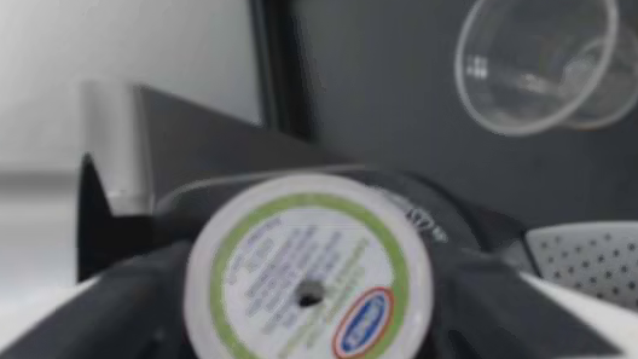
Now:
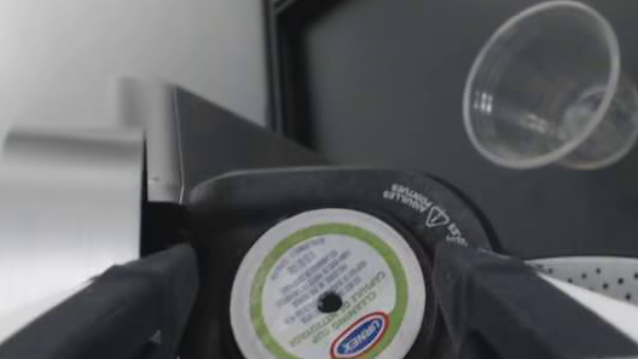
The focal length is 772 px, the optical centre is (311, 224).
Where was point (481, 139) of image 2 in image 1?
[477, 106]
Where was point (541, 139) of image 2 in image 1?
[541, 101]
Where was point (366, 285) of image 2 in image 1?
moved
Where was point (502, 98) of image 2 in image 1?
[496, 61]
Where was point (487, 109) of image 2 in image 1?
[481, 74]
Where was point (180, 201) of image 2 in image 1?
[150, 211]
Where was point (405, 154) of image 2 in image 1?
[401, 124]
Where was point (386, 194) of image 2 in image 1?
moved
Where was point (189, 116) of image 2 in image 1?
[157, 117]
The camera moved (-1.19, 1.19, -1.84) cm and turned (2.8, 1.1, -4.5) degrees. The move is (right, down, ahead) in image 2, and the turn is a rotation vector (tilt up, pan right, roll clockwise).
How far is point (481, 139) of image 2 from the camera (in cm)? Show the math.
Match in image 1: (477, 106)
Lens distortion: small
Corrected for the turn = (477, 106) rotated by (-2.8, -1.1, 4.5) degrees = (468, 157)
Disparity in y = 157 - 139 = 18 px
Pixels from centre = 157 - 224 = -67 px
Depth = (focal length * move down - pixels from centre * move ahead) / disparity = (772 * 1.19 - (-67) * (-1.84)) / 18 = (918.68 - 123.28) / 18 = 795.4 / 18 = 44.2 cm
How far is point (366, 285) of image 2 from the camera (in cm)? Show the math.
Match in image 1: it moved, so can't triangulate
Depth by eye ~ 20.3 cm
